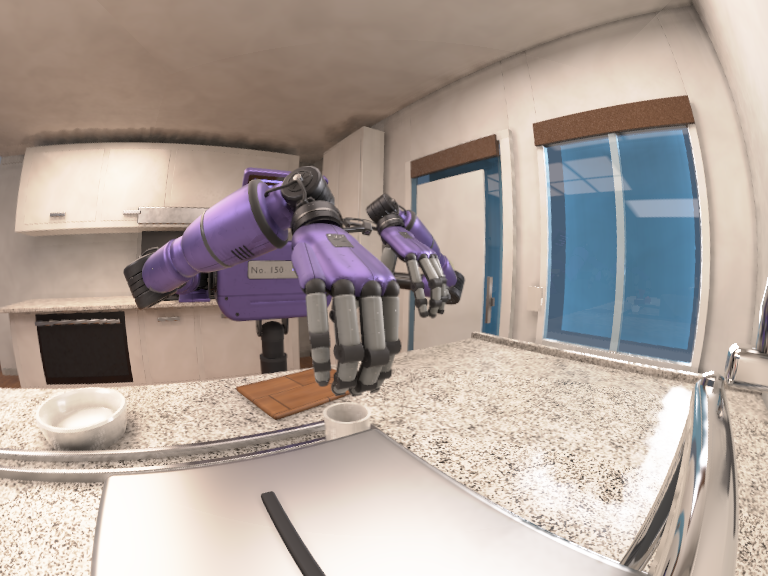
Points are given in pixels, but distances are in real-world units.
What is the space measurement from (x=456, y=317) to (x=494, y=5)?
1.903 metres

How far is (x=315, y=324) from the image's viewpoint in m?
0.376

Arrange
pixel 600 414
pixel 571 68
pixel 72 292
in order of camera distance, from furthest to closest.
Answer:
pixel 72 292
pixel 571 68
pixel 600 414

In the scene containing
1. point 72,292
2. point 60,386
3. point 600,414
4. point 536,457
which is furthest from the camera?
point 72,292

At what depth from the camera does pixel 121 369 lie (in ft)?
7.578

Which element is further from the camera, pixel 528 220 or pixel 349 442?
pixel 528 220

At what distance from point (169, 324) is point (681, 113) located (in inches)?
159.60

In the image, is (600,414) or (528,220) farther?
(528,220)

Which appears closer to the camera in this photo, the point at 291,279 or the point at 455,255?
the point at 291,279

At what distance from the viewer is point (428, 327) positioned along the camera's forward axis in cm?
223.8

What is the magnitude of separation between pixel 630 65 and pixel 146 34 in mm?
2699

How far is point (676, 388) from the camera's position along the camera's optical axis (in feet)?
2.138

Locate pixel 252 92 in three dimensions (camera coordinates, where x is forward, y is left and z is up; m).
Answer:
(2.066, 1.064, 1.582)

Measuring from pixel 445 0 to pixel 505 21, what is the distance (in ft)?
1.221

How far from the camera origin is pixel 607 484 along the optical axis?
14.17 inches

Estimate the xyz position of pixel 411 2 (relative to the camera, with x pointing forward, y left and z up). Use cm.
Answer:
(117.3, -14.4, 149.3)

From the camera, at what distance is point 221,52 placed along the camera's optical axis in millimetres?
1467

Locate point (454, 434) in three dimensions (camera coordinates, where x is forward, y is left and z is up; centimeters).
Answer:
(59.8, -14.6, -30.4)

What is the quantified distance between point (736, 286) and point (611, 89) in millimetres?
1119

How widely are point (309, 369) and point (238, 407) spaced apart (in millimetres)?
308

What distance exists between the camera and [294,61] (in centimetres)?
171.5

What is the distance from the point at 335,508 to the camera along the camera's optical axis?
0.168 m

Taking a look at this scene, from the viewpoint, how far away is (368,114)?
2.625 metres
